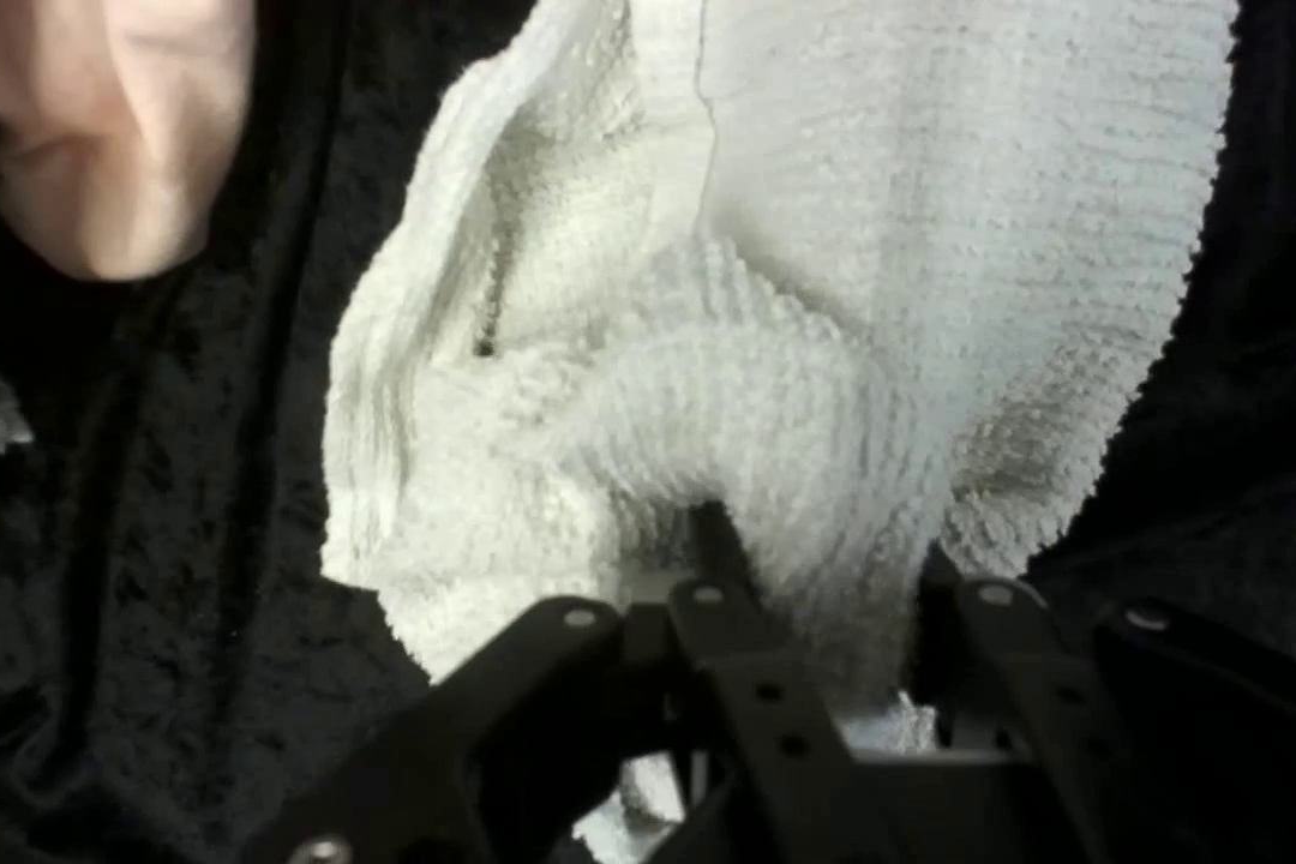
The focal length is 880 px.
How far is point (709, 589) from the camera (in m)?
0.128
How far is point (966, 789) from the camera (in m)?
0.091
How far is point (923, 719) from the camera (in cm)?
14.0
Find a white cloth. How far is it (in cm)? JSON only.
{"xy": [801, 226], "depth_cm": 13.4}
